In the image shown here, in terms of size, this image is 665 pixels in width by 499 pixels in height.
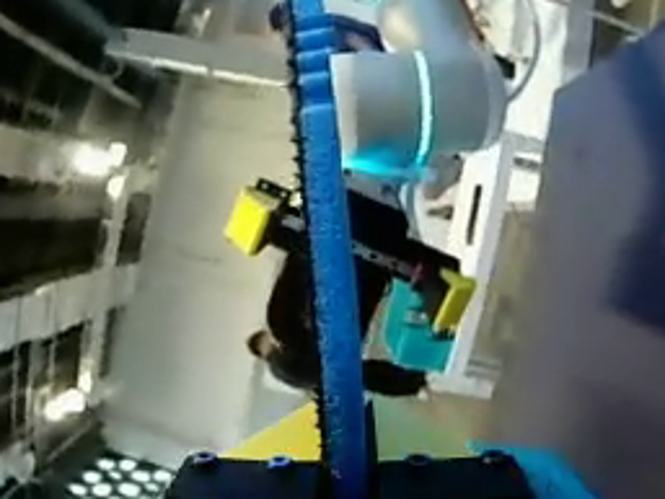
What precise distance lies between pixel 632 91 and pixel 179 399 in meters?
8.03

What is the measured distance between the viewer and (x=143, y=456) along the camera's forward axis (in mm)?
7938

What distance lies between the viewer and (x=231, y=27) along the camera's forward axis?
6687mm

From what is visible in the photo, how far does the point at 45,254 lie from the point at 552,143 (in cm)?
679.4

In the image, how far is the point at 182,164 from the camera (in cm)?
739.9

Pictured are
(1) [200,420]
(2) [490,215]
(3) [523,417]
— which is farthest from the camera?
(1) [200,420]

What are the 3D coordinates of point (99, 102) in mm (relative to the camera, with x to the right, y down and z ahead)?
(-3048, -1845, 6471)

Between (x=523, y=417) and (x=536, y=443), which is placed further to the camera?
(x=523, y=417)

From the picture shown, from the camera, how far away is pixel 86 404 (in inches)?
307.66

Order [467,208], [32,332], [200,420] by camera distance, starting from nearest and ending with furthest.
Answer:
[467,208] → [32,332] → [200,420]

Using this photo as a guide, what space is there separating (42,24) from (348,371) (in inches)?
244.14

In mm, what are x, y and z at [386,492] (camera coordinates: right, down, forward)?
(9, 41, 84)

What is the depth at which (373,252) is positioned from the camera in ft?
1.08

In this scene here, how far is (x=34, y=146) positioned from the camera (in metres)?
5.55

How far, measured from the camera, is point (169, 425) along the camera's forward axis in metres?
7.87

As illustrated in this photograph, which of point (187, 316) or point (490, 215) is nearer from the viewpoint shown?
point (490, 215)

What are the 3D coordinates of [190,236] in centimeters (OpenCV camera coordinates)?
(-199.8, -15.8, 752.2)

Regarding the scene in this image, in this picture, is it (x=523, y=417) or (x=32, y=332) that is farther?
(x=32, y=332)

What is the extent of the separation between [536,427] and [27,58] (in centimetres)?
586.2

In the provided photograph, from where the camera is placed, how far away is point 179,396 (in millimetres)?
7813

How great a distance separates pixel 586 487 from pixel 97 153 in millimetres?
7299

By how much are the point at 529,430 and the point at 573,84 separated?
638 millimetres

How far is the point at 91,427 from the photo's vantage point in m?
7.89
